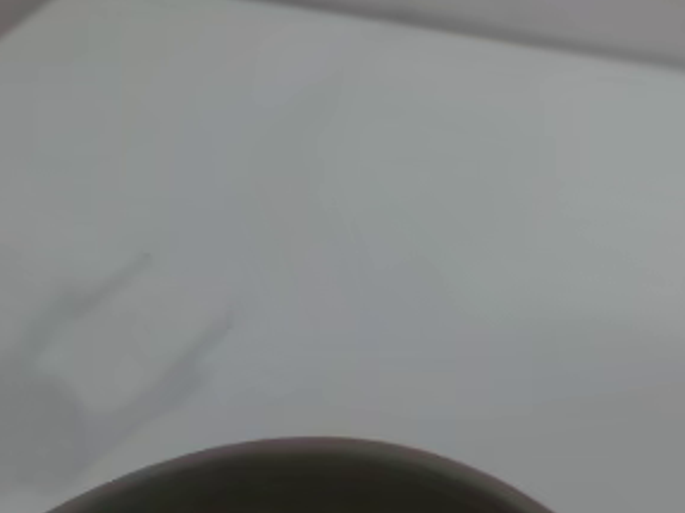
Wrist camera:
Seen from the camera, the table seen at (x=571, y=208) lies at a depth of 48.6cm.
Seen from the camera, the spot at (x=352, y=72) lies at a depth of 62.3cm.
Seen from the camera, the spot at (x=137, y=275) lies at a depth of 56.5cm.
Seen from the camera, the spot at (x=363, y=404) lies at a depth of 45.3cm.
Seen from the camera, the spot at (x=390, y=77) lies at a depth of 60.7cm.
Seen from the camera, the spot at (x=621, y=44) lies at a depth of 53.8cm.
